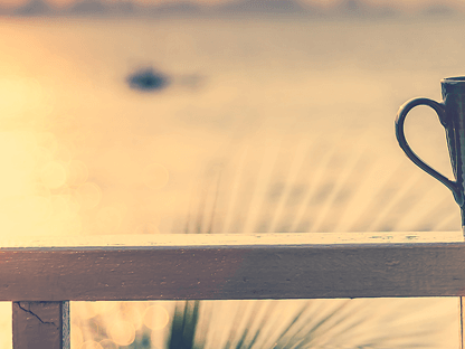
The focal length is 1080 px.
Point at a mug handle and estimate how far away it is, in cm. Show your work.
Location: (409, 151)
Endpoints: (407, 102), (458, 204)
Span in pixels = √((458 − 407)² + (204 − 102)²) = 114 px
True span ≈ 7.9 cm
Distance = focal length × true span / span in pixels = 1080 × 7.9 / 114 = 74.8 cm
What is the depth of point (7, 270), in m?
0.719
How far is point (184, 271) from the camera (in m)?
0.717
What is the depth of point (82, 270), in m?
0.718
